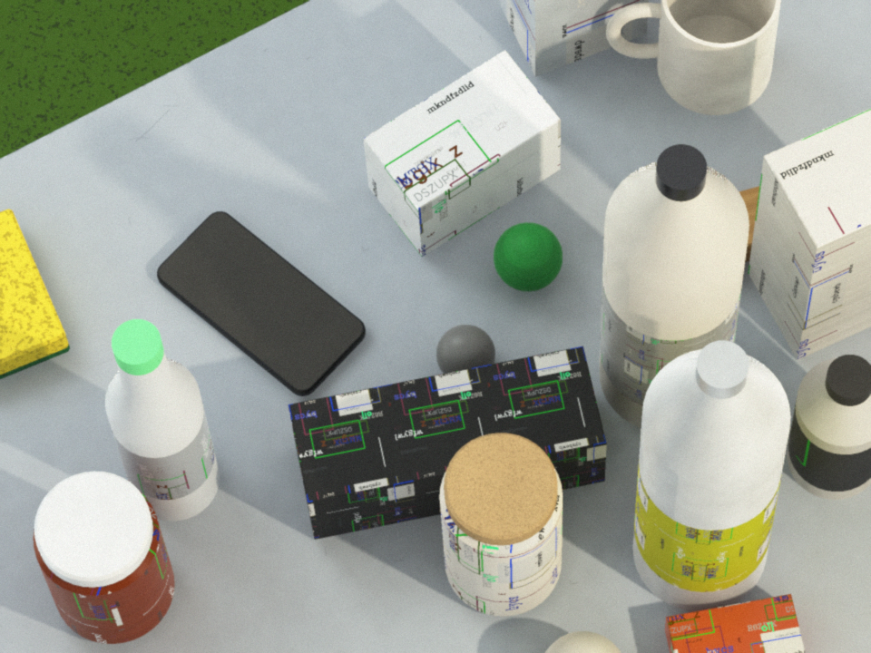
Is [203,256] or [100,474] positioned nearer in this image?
[100,474]

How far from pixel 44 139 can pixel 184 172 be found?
0.103 metres

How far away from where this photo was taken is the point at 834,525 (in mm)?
2214

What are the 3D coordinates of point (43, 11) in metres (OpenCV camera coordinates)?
(-0.368, -0.296, 3.153)

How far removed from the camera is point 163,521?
223.0 centimetres

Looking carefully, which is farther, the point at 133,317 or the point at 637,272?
the point at 133,317

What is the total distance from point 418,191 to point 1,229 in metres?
0.291

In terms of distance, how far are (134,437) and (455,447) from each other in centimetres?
21.2

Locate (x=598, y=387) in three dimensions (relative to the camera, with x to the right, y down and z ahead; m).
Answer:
(0.109, 0.041, 2.259)

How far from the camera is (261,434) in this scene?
7.390 ft

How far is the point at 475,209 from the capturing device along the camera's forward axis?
90.16 inches

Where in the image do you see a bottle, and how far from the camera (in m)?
(668, 271), 2.024 m

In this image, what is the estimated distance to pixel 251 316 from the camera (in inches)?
89.70

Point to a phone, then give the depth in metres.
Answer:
(261,303), 2.282 metres

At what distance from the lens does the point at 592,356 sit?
2268 millimetres

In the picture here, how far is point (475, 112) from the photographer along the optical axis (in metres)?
2.259

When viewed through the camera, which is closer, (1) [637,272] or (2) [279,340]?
(1) [637,272]

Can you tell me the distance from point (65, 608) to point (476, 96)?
442mm

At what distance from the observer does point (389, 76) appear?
7.736 ft
